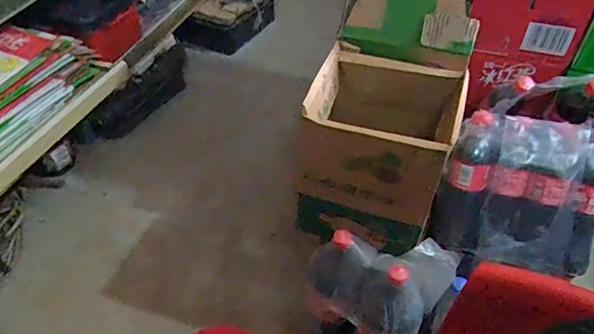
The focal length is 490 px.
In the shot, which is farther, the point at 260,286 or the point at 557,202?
the point at 260,286

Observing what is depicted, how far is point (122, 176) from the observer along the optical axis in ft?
4.50

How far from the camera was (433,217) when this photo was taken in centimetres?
81.9

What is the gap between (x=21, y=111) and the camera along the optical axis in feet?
3.49

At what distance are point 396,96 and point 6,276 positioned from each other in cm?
91.8

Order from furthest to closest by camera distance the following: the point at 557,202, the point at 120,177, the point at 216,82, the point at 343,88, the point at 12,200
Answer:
1. the point at 216,82
2. the point at 120,177
3. the point at 12,200
4. the point at 343,88
5. the point at 557,202

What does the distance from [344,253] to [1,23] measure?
890 mm

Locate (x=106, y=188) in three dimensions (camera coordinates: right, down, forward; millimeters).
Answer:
(-488, 55, 1260)

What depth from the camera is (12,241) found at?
1135 millimetres

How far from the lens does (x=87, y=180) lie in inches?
51.77

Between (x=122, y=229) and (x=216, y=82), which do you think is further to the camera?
(x=216, y=82)

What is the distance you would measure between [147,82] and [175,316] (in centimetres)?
71.8

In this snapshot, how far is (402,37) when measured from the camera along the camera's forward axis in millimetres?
797

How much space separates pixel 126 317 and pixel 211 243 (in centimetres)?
23.8

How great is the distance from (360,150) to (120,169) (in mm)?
879

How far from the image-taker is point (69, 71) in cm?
115.9

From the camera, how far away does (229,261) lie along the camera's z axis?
1.13 metres

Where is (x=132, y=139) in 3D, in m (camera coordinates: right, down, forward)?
(-0.480, -0.080, 1.436)

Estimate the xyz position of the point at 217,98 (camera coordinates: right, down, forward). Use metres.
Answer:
(-0.251, -0.218, 1.559)

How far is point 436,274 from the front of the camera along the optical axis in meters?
0.78

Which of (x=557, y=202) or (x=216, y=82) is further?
(x=216, y=82)

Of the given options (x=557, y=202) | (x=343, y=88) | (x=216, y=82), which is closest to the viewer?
(x=557, y=202)

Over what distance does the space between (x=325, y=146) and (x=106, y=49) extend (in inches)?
32.03
